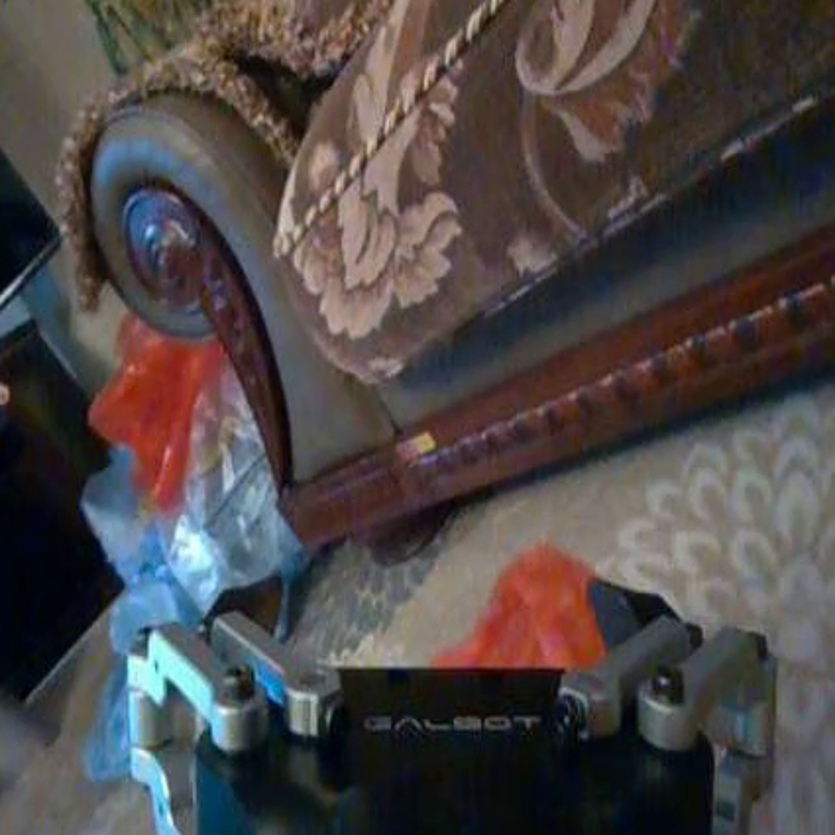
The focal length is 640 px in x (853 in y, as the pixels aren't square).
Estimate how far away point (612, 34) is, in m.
0.429
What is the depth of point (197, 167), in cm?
74.3
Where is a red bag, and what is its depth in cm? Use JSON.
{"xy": [144, 407], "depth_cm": 110.5}
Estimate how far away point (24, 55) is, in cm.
206.3
